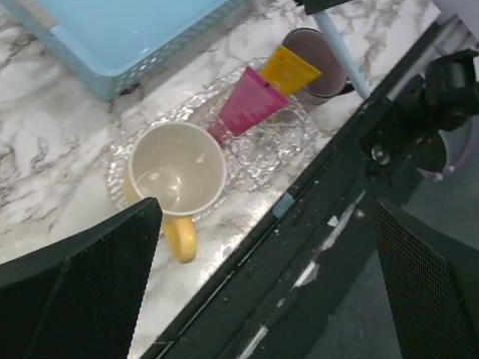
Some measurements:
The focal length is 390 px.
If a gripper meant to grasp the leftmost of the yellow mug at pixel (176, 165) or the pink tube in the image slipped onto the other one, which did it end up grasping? The pink tube
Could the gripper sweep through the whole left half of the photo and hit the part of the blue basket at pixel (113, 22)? Yes
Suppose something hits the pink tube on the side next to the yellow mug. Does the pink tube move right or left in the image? Right
